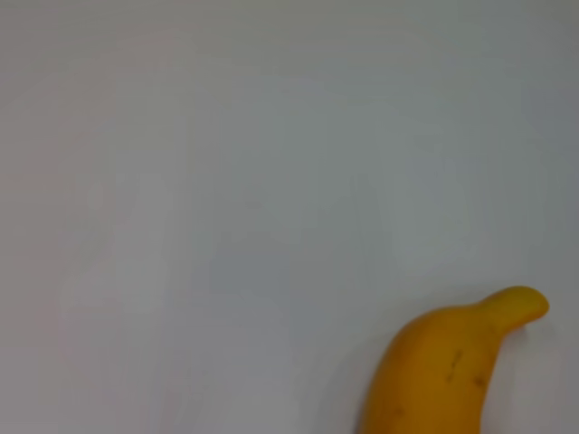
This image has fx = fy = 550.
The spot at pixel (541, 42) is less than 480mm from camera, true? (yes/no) Yes
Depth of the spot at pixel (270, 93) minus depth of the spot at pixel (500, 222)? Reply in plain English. It's 56mm deeper.
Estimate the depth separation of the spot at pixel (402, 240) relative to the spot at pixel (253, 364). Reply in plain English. About 39mm further away.
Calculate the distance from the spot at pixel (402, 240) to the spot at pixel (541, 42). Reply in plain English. Around 197mm, point to point.
